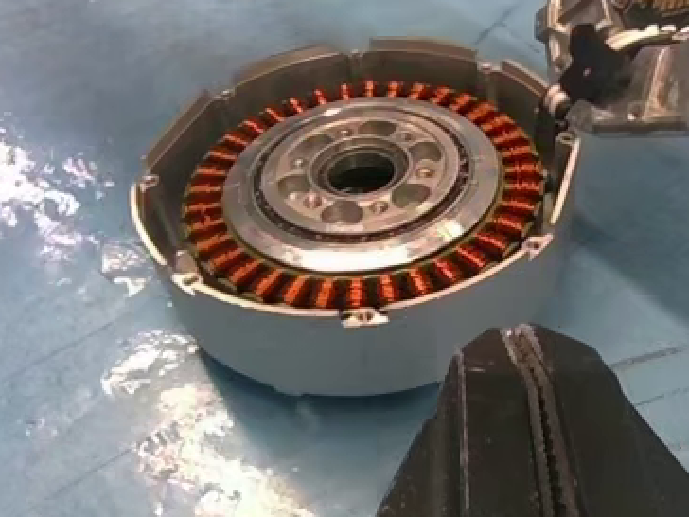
I'm wondering how far pixel (614,288) is from pixel (508,385).
a: 43.5 centimetres b: 10.3 centimetres c: 21.1 centimetres
b: 10.3 centimetres
Need depth of pixel (307,461) from the camera.
a: 32.4 centimetres b: 6.9 centimetres c: 15.0 centimetres
c: 15.0 centimetres
How much further from the lens than pixel (508,385) is pixel (91,349)?
a: 10.1 centimetres b: 15.4 centimetres c: 23.6 centimetres
a: 10.1 centimetres
Could you estimate how far pixel (14,120) is from the camera?
a: 11.9 centimetres b: 25.4 centimetres
b: 25.4 centimetres
